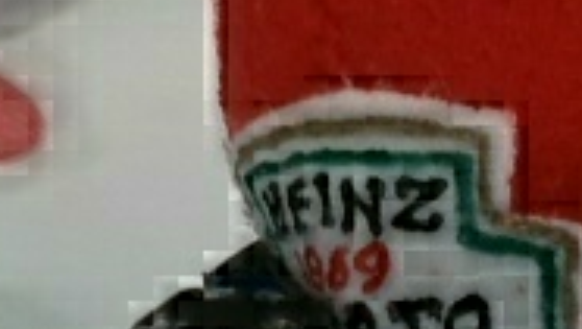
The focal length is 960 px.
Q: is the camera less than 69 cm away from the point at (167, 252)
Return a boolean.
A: True
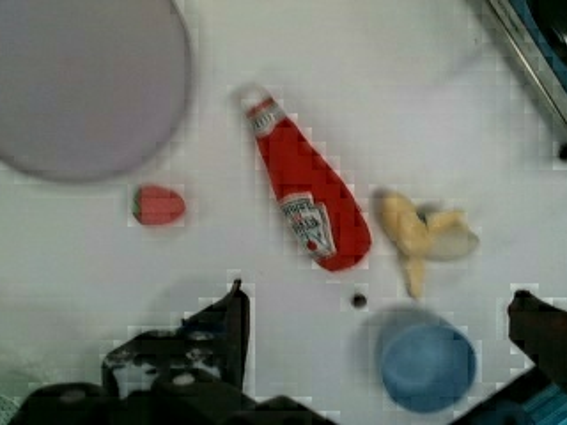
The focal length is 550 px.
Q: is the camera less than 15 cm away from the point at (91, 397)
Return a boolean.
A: True
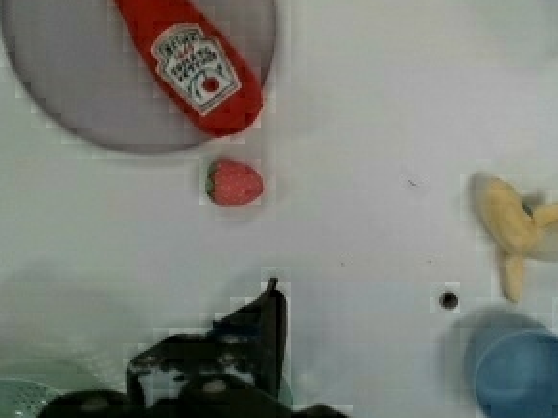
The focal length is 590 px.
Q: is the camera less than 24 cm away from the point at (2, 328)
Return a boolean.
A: False
